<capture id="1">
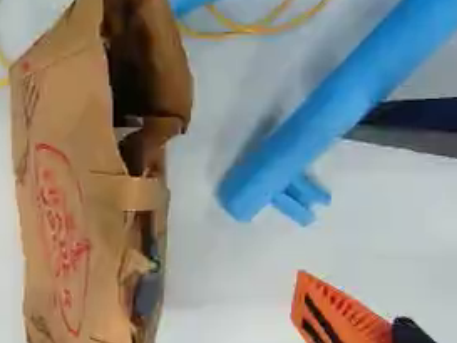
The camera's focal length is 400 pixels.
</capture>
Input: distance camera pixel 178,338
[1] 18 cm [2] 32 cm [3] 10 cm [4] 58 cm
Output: 4
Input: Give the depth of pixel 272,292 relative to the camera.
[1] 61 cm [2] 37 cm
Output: 1
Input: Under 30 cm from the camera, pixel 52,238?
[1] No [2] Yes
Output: 1
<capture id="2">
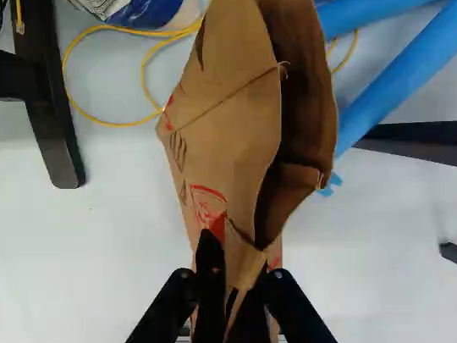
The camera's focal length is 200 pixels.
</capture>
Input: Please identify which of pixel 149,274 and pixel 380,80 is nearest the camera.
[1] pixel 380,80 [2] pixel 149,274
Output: 1
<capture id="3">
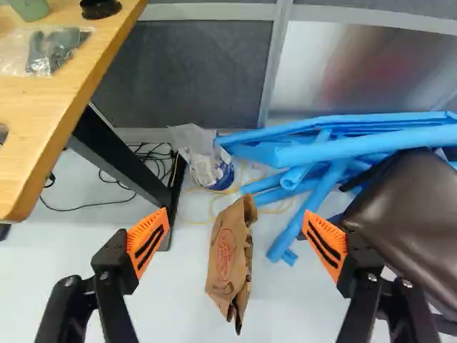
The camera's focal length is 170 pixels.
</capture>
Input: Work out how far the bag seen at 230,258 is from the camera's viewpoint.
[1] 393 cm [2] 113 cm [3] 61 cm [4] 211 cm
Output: 3
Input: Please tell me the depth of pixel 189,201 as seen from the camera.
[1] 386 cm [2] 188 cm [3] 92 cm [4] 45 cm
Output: 3
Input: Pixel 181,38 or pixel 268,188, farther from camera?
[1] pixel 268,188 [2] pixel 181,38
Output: 1
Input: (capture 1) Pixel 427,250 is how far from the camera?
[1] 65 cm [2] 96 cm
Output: 1
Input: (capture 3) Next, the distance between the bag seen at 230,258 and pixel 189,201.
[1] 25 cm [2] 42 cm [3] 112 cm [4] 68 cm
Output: 2
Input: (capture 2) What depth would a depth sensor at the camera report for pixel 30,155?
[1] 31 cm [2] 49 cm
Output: 2
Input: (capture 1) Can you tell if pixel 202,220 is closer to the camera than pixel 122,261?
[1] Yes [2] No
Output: 2
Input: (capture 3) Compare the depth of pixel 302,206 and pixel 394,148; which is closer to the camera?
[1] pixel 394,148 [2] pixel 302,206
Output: 1
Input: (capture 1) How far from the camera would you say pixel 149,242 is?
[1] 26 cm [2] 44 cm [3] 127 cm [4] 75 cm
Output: 1
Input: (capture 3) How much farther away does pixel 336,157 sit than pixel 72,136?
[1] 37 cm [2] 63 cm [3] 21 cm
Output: 3
